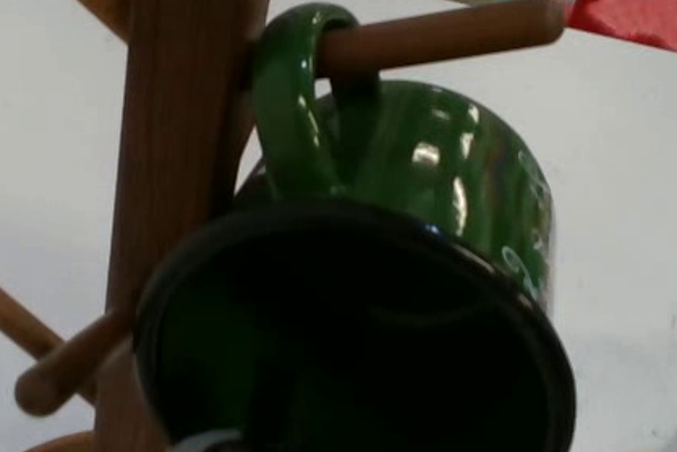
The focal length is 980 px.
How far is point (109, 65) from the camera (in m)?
0.656
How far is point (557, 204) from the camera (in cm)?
63.2
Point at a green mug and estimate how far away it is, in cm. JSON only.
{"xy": [353, 319], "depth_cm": 25.8}
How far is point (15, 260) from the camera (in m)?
0.515
